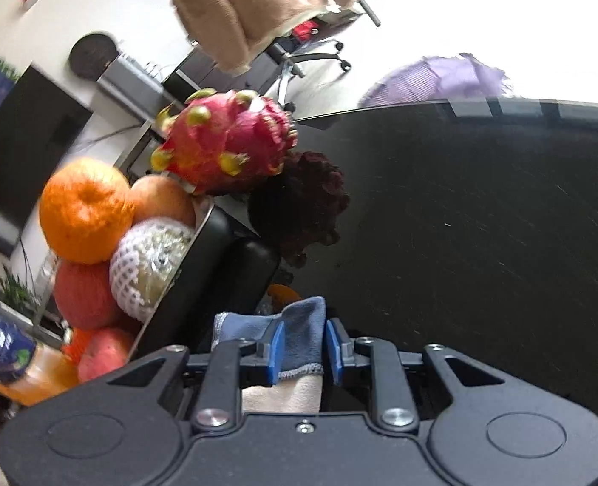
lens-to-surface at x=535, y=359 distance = 3.5 in
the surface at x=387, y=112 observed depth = 9.4 in
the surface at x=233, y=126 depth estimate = 9.9 in
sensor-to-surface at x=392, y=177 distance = 7.7 in
